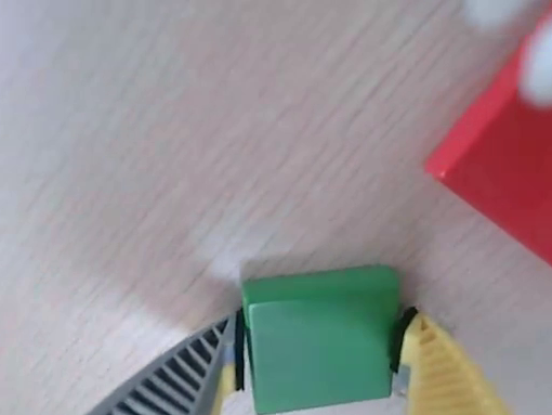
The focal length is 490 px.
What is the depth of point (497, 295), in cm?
14.7
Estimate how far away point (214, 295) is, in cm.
13.4
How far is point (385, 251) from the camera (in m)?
0.135
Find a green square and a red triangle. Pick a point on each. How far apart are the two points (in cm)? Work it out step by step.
Green square: pixel (323, 342), depth ~ 13.0 cm
Red triangle: pixel (548, 195), depth ~ 11.1 cm
Offset across the image ~ 6.0 cm
Depth offset = 13.0 - 11.1 = 1.9 cm
Total distance = sqrt(offset across the image**2 + depth offset**2) = sqrt(6.0**2 + 1.9**2) = 6.3 cm
